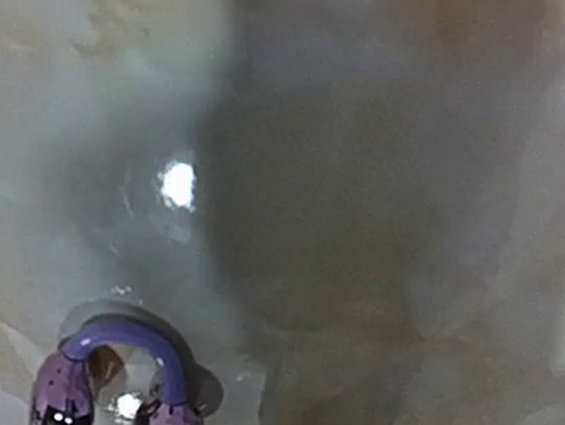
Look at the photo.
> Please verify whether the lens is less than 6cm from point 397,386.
No
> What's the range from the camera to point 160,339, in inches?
3.5
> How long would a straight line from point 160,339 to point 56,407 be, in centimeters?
2.1
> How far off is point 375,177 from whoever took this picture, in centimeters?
7.3
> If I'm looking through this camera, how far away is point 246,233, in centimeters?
7.9
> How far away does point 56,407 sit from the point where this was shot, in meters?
0.084
